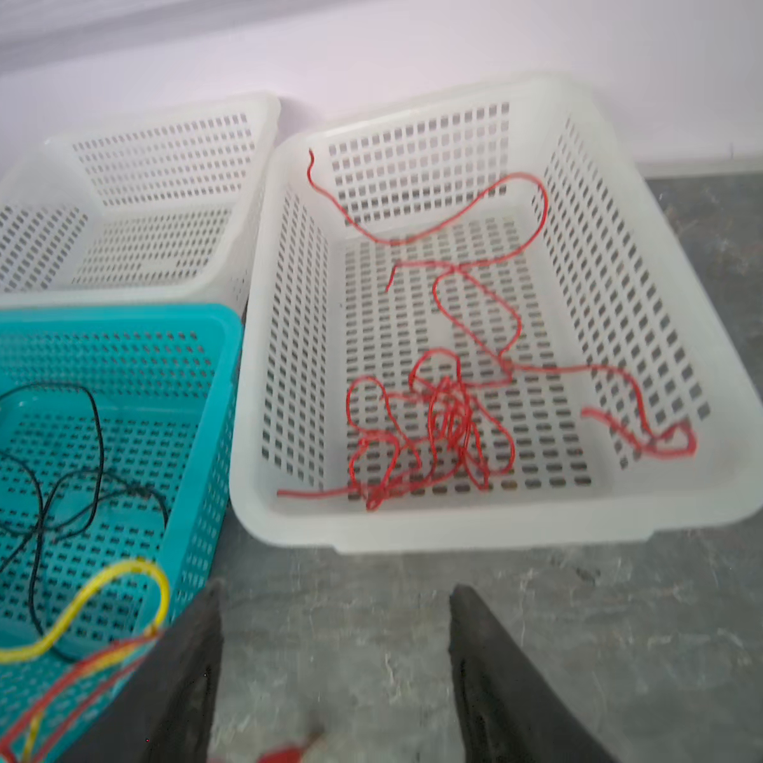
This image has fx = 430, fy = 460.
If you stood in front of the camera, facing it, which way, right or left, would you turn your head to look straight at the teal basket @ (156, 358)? Right.
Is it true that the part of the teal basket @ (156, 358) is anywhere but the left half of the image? No.
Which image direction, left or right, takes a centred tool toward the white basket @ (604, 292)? Right.
